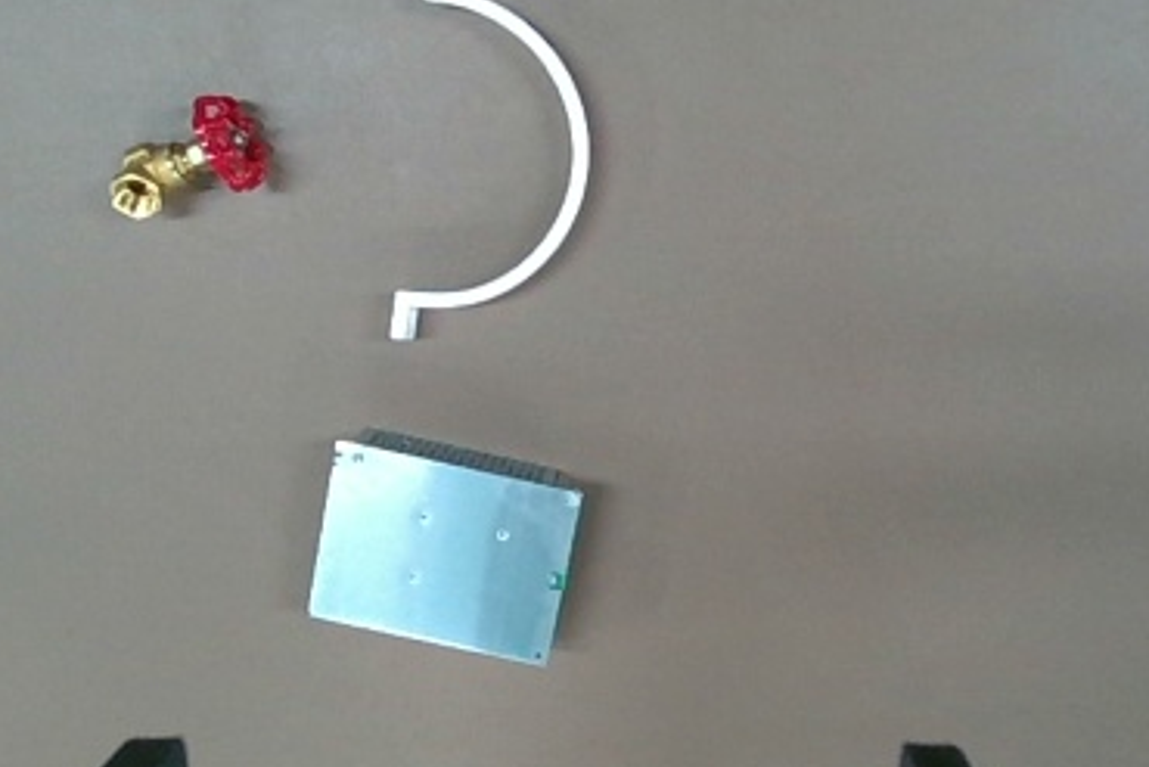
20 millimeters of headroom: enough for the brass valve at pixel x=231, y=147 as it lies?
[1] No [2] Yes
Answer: [1] No
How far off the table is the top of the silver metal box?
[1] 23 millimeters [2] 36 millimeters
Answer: [2] 36 millimeters
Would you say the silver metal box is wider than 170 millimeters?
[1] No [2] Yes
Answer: [1] No
